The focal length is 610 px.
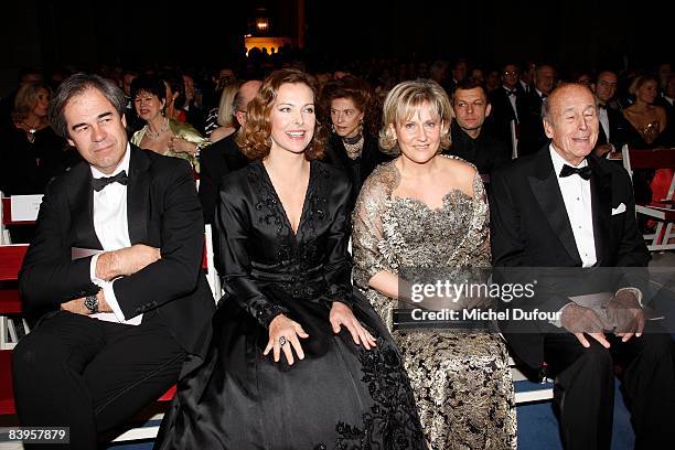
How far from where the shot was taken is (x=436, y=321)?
2.88 m

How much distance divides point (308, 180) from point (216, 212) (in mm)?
467

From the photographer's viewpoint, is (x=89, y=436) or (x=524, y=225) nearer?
(x=89, y=436)

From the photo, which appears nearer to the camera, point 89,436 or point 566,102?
point 89,436

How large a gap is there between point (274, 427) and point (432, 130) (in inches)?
62.3

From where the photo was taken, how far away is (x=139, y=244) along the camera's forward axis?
275 centimetres

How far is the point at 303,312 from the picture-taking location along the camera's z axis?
8.77 feet

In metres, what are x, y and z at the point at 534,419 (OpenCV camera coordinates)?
(1.08, 1.07, 3.33)

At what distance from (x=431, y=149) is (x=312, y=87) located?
655 millimetres

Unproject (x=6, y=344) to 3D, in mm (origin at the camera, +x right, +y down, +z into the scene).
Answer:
(-1801, 650, 3297)

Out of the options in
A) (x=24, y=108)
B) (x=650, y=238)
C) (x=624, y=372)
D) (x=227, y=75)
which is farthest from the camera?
(x=227, y=75)

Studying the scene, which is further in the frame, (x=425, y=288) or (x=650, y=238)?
(x=650, y=238)

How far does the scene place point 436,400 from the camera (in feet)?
8.48

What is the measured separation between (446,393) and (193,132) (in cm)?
353

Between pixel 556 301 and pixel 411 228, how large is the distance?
756mm

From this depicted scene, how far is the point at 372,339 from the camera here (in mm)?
2553

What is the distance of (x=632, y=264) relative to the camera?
300 centimetres

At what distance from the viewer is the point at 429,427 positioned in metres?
2.61

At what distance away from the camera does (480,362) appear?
8.48 feet

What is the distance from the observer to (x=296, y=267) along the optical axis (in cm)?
284

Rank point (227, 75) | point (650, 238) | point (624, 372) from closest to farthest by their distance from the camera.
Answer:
point (624, 372) < point (650, 238) < point (227, 75)

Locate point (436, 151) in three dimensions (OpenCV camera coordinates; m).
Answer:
(0.49, -0.37, 3.04)

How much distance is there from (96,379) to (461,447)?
5.11 feet
